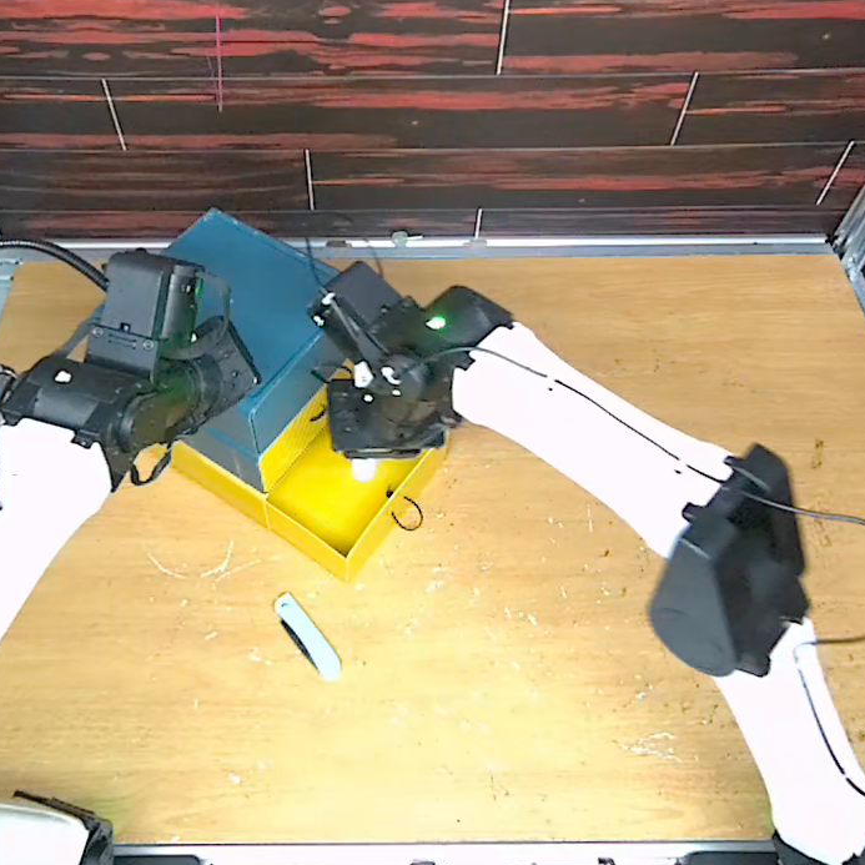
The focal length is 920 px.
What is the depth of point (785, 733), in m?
0.596
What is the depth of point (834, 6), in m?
0.975
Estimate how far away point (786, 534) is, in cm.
56.9
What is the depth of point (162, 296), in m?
0.611
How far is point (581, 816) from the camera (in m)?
0.800
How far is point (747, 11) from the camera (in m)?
0.970
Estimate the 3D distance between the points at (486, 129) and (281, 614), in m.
0.606
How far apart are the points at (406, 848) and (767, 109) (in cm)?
89.0
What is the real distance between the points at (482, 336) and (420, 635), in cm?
39.8
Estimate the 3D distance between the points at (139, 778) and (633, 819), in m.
0.441
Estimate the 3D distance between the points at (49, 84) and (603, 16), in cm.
62.9
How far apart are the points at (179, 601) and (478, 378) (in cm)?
48.0
